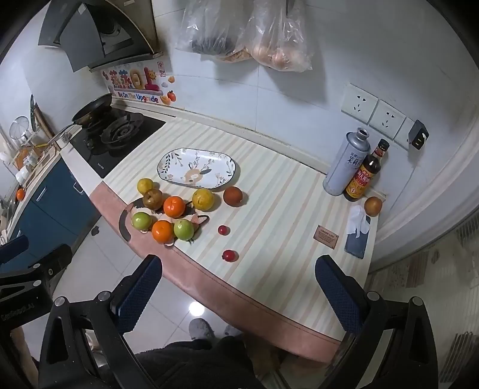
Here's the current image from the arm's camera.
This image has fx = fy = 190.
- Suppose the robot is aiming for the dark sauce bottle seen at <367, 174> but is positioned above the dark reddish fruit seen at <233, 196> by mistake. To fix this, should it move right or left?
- Right
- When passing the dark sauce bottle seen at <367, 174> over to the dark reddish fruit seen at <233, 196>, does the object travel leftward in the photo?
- Yes
